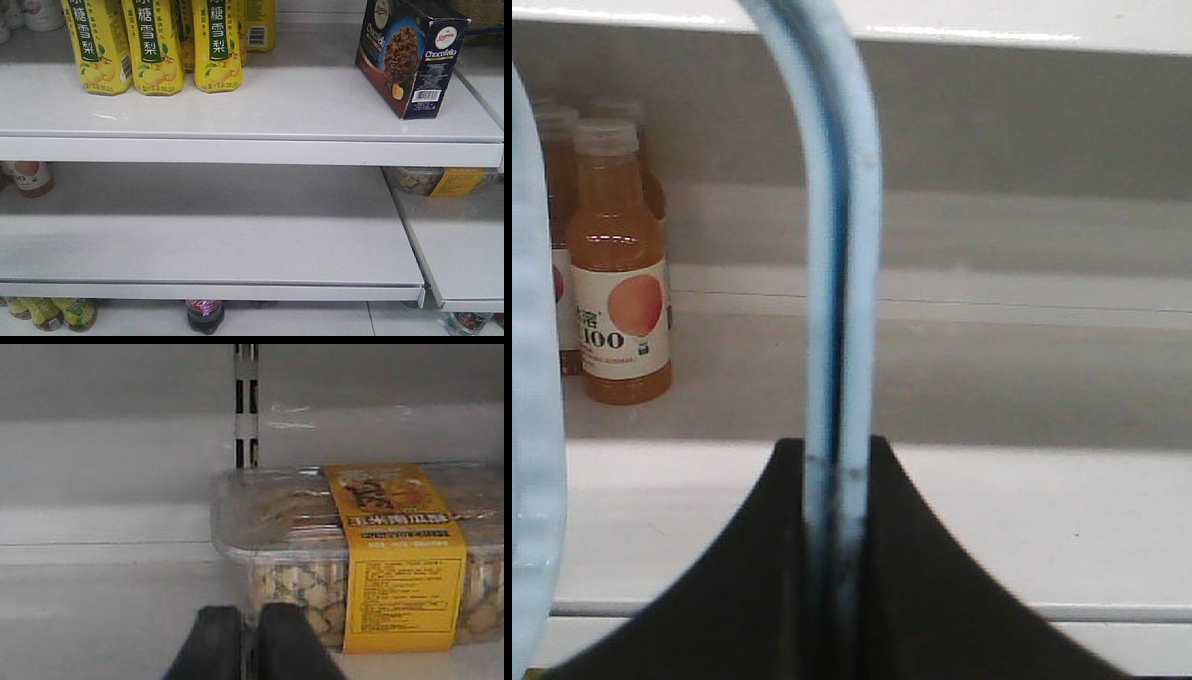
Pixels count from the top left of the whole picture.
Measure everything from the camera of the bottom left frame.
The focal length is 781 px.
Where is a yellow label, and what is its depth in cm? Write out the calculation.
Pixel: (396, 550)
Edge pixels: (349, 562), (468, 550)
Apparent size = √((468 − 349)² + (562 − 550)²) = 120 px
True size ≈ 7.4 cm
Distance from the camera = focal length × true size ÷ apparent size = 781 × 7.4 ÷ 120 = 48.2 cm
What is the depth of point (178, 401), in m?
0.621
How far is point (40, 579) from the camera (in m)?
0.643
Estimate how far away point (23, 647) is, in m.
0.553
